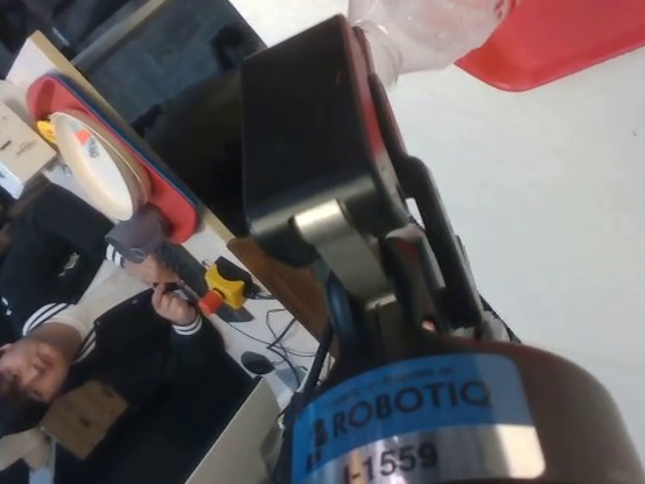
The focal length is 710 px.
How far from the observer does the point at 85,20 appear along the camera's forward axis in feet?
4.988

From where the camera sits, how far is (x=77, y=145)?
1.310 m

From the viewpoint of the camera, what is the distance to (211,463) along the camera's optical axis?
4.478 feet

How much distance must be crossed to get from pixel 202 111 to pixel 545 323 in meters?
1.119

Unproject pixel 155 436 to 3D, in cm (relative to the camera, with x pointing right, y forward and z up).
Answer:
(-74.5, 316.0, -87.0)

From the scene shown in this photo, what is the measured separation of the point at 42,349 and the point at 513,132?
148.0cm

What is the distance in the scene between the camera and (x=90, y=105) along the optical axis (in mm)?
1195

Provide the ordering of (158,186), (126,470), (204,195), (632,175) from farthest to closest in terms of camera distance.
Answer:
(126,470) > (204,195) > (158,186) > (632,175)

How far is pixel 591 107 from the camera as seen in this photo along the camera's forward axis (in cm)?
52.5

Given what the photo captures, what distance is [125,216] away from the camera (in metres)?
1.320

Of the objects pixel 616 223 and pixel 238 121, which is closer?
pixel 616 223

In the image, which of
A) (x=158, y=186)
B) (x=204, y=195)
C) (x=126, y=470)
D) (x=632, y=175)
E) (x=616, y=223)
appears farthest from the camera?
(x=126, y=470)

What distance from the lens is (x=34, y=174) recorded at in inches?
53.07

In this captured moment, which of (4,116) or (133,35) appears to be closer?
(4,116)

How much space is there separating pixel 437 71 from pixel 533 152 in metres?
0.103

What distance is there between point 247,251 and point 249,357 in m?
0.616

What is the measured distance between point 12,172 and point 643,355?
1113 millimetres

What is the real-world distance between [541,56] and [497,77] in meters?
0.036

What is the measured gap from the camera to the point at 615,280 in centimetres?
65.3

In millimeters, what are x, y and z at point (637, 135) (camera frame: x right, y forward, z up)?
(226, 520, 76)

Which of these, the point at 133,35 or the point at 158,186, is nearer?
the point at 158,186

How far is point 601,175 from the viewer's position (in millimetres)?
569

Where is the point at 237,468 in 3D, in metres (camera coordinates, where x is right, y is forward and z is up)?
(-0.177, 1.470, -0.469)
